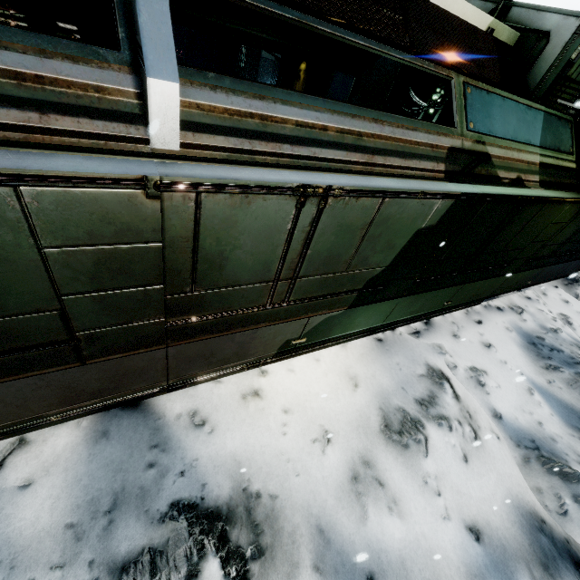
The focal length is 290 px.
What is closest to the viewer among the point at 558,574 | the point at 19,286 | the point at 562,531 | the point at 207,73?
the point at 19,286

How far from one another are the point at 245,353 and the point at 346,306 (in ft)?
5.10

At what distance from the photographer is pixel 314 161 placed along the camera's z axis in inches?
100

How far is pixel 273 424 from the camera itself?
3.81m

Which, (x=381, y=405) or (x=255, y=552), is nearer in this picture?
(x=255, y=552)

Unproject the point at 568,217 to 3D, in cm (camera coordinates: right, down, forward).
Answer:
(524, -135, 545)

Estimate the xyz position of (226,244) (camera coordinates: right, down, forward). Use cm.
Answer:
(-52, -38, 238)

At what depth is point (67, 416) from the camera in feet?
10.3

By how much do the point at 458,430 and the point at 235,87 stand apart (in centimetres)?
524

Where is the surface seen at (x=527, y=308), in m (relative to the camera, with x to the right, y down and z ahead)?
(6.32, 0.49, 7.70)

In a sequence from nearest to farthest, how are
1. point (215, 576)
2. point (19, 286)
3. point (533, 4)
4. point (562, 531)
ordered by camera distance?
point (19, 286), point (215, 576), point (562, 531), point (533, 4)

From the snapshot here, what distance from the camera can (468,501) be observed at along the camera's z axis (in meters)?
3.89

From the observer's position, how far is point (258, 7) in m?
2.28

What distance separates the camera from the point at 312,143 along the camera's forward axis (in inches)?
99.6

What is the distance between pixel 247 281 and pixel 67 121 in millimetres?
1696

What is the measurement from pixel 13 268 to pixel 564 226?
8150 mm

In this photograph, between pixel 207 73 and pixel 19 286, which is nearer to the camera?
pixel 19 286

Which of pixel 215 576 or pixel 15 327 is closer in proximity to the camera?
pixel 15 327

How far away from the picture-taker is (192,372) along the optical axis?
11.8 feet

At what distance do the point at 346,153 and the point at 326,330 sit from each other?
254cm

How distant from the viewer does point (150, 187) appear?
1.80m

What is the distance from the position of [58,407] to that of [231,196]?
2.84 metres

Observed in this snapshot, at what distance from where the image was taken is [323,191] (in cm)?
243
